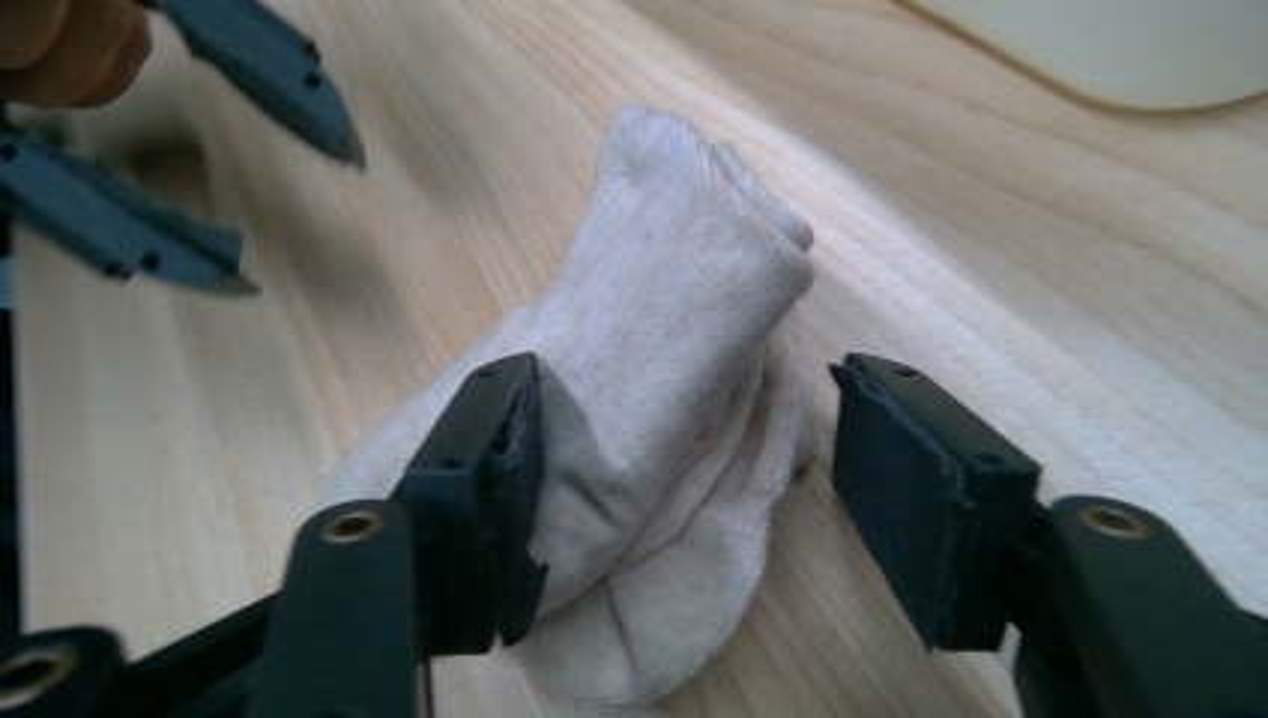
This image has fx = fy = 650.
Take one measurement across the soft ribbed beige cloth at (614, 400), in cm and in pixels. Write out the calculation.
True span ≈ 5.0 cm
Edges: (509, 315), (767, 523)
Apparent span = √((767 - 509)² + (523 - 315)²) = 331 px
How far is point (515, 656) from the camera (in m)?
0.095
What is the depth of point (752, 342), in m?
0.086
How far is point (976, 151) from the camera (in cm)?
12.8
